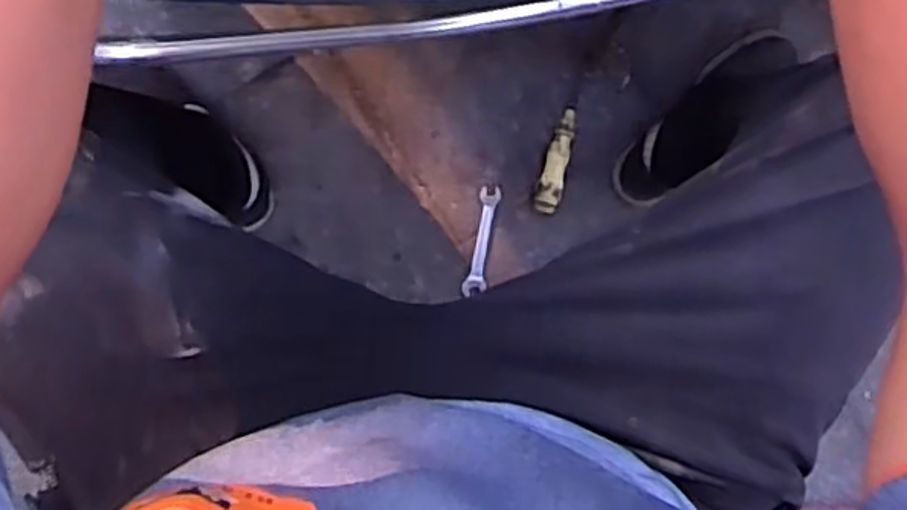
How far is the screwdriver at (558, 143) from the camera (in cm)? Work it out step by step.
Edge pixels: (586, 52), (545, 215)
True span parallel to the image plane: about 20.2 cm
Span in pixels = sqrt((586 - 545)^2 + (215 - 52)^2) = 168 px
Focal length: about 880 px
Depth = focal length * true span / span in pixels = 880 * 20.2 / 168 = 105.8 cm
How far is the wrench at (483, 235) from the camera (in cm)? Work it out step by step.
Edge pixels: (493, 184), (472, 295)
True span parallel to the image plane: about 13.8 cm
Span in pixels = sqrt((493 - 472)^2 + (295 - 184)^2) = 113 px
Depth = focal length * true span / span in pixels = 880 * 13.8 / 113 = 107.5 cm
